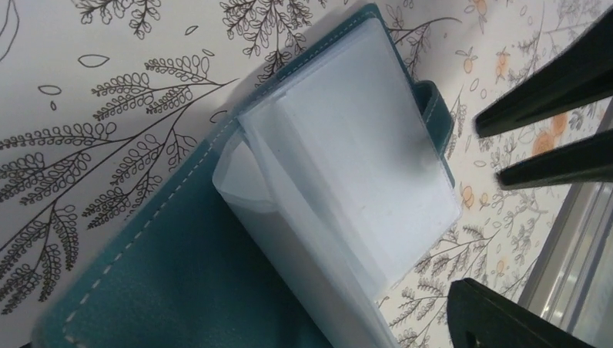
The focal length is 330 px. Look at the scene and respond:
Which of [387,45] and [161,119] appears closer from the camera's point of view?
[161,119]

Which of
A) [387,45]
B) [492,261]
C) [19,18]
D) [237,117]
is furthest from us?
[492,261]

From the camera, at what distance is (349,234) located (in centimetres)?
12.9

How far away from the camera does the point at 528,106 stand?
119 mm

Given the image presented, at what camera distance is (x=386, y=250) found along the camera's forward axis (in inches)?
5.47

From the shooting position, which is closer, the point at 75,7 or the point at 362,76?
the point at 75,7

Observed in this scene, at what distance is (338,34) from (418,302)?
0.14 meters

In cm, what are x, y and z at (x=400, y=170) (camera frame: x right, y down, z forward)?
(4.0, -0.1, 14.0)

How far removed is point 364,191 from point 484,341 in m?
0.07

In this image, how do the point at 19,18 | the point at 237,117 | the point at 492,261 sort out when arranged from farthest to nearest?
the point at 492,261 → the point at 237,117 → the point at 19,18

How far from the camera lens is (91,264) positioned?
0.09 meters

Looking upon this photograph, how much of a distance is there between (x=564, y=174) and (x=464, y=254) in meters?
0.10

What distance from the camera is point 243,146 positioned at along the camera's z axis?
102 millimetres

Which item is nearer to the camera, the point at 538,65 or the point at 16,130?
the point at 16,130

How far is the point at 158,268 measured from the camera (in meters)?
0.09

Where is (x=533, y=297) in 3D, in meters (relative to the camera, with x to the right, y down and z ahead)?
(0.180, 0.098, 0.263)

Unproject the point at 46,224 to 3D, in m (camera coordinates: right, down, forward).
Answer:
(-0.067, 0.013, 0.085)

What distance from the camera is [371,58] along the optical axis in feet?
0.42

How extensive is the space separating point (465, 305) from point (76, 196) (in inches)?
4.20

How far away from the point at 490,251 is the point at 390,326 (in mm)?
98

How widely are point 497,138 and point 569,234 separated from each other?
0.524 feet

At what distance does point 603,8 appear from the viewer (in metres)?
0.31

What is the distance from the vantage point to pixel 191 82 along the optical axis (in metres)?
0.10
